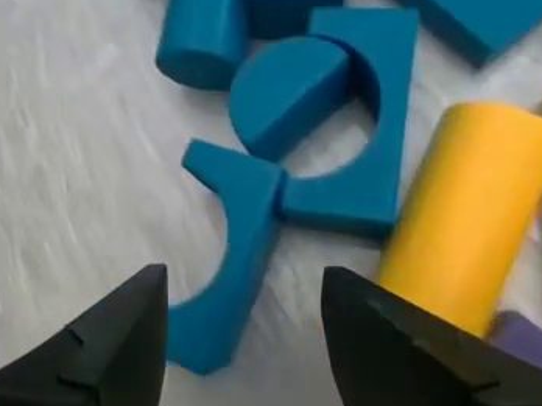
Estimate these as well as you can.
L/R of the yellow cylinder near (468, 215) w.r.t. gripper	Right.
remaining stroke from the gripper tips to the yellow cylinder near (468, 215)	15 millimeters.
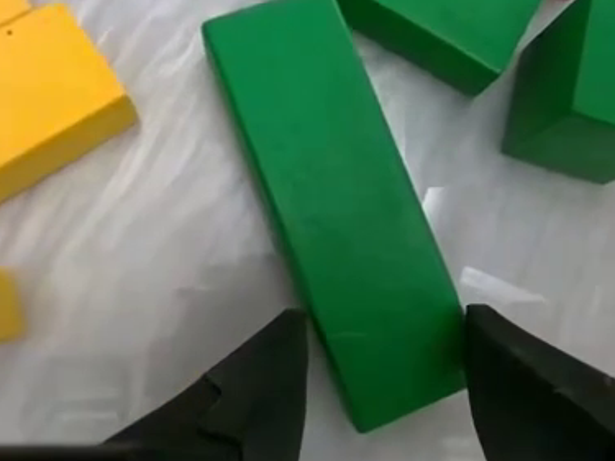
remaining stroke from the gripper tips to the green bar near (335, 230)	5 millimeters.
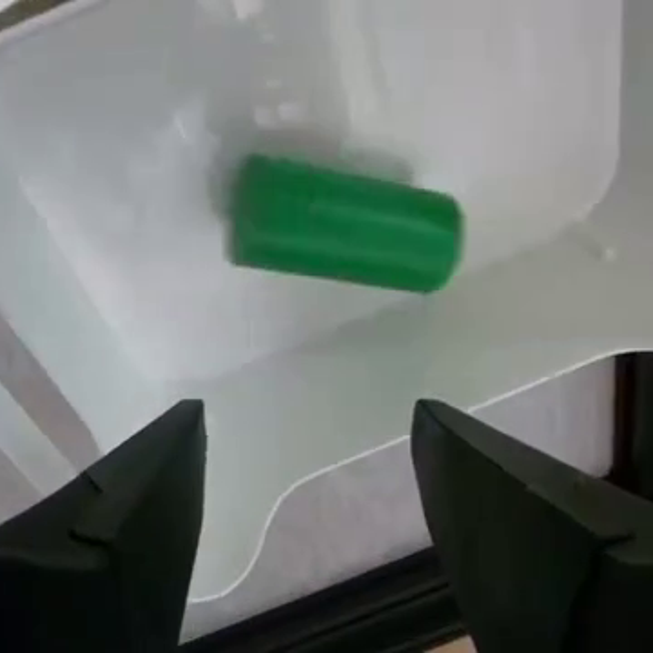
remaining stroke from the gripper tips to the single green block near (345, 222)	69 millimeters.
